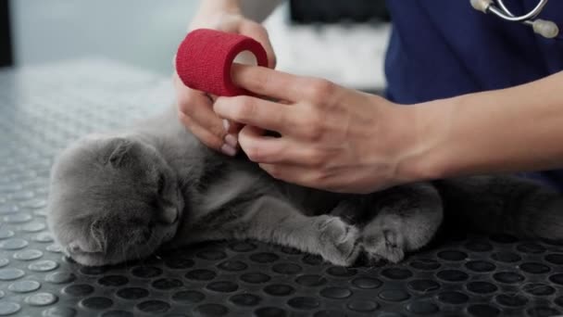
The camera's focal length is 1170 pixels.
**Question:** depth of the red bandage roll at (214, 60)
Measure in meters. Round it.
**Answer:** About 0.87 m.

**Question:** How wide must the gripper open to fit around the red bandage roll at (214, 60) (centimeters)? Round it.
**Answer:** About 5 cm.

